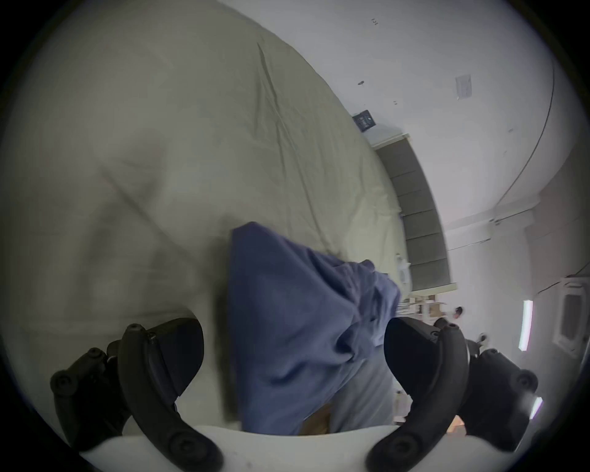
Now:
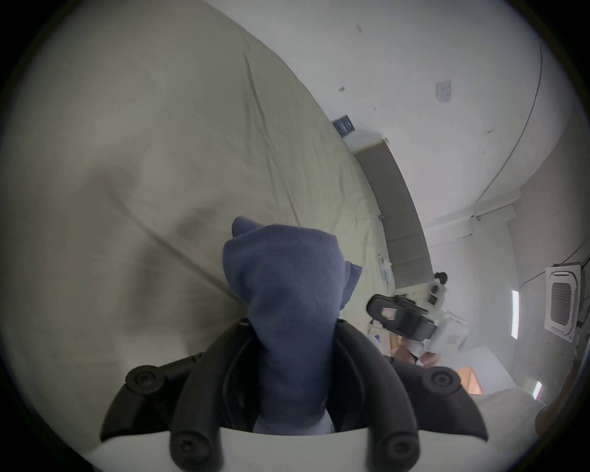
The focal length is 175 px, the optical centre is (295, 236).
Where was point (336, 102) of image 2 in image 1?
[356, 96]
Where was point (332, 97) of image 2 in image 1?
[350, 88]
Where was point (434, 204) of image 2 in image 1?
[455, 207]
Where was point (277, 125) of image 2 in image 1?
[280, 92]
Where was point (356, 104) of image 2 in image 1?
[375, 95]
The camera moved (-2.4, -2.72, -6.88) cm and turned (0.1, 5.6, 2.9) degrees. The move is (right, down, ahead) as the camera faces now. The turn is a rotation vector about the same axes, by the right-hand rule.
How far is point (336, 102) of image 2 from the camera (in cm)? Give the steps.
In image 1: (356, 96)
Lens distortion: too large to triangulate
Depth: about 90.7 cm
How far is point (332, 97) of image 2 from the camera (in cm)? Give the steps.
In image 1: (350, 88)
Lens distortion: too large to triangulate
Depth: about 87.2 cm
